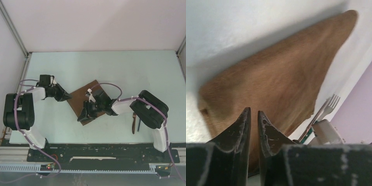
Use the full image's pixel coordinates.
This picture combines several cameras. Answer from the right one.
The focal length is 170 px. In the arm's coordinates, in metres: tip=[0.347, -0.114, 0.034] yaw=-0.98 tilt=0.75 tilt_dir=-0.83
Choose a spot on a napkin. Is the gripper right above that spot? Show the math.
Napkin: at (276, 77)
Where the gripper would land: (240, 102)
Gap right in the picture ≈ 0.053 m
Gap up in the picture ≈ 0.000 m
Picture right, in the arm's axes = (cos(yaw), sin(yaw)) = (cos(-0.98), sin(-0.98)) = (0.557, -0.830)
Picture up, in the arm's axes = (-sin(yaw), cos(yaw)) = (0.830, 0.557)
Move = gap right * picture right + gap up * picture up = 0.053 * (0.557, -0.830) + 0.000 * (0.830, 0.557) = (0.030, -0.044) m
New position = tip + move = (0.347, -0.114) + (0.030, -0.044) = (0.377, -0.158) m
Length of the move = sqrt(0.030^2 + (-0.044)^2) = 0.053 m
Lined up (within 0.02 m)? 0.053 >= 0.02, so no
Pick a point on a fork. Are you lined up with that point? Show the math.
Fork: at (327, 110)
Where the gripper would land: (240, 102)
Gap right in the picture ≈ 0.337 m
Gap up in the picture ≈ -0.296 m
Picture right, in the arm's axes = (cos(yaw), sin(yaw)) = (cos(-0.98), sin(-0.98)) = (0.557, -0.830)
Picture up, in the arm's axes = (-sin(yaw), cos(yaw)) = (0.830, 0.557)
Move = gap right * picture right + gap up * picture up = 0.337 * (0.557, -0.830) + (-0.296) * (0.830, 0.557) = (-0.058, -0.445) m
New position = tip + move = (0.347, -0.114) + (-0.058, -0.445) = (0.289, -0.559) m
Length of the move = sqrt((-0.058)^2 + (-0.445)^2) = 0.449 m
Lined up (within 0.02 m)? 0.449 >= 0.02, so no
